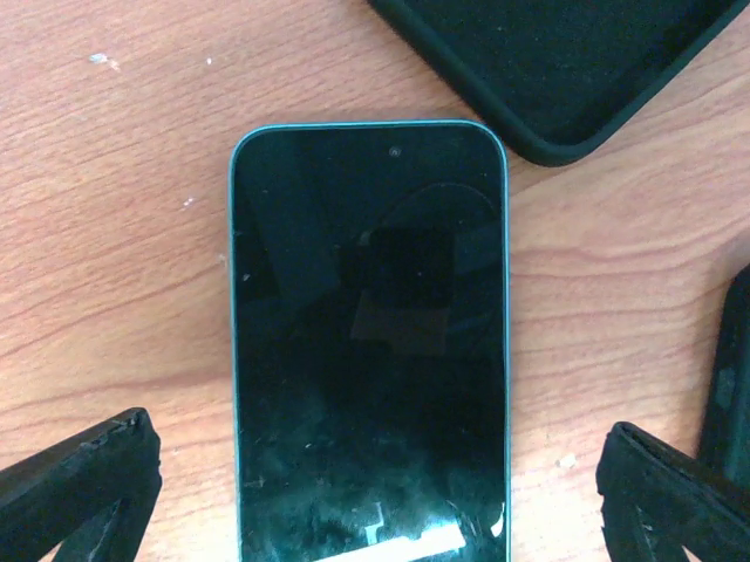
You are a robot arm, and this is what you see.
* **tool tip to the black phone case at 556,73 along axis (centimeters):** 6.0
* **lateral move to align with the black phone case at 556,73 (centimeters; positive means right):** +4.5
